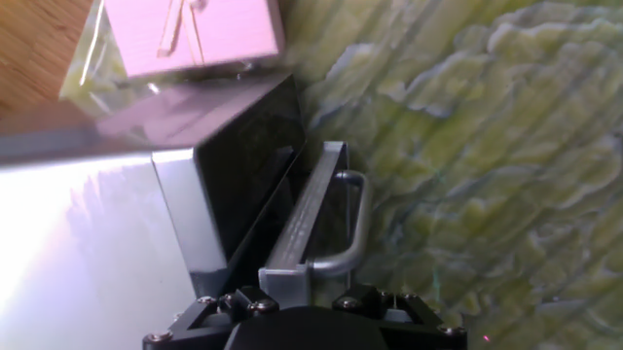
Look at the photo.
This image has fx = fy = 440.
**i need the depth for point (551, 314)
Options: 323 millimeters | 195 millimeters | 118 millimeters | 535 millimeters**
535 millimeters

**i need the depth for point (374, 92)
Options: 260 millimeters | 473 millimeters**
473 millimeters

**i need the depth for point (519, 228)
Options: 317 millimeters | 501 millimeters | 201 millimeters**
501 millimeters

**i need the depth for point (242, 57)
Options: 257 millimeters | 408 millimeters**
408 millimeters

**i need the depth for point (300, 119)
Options: 330 millimeters | 168 millimeters | 463 millimeters | 235 millimeters**
463 millimeters

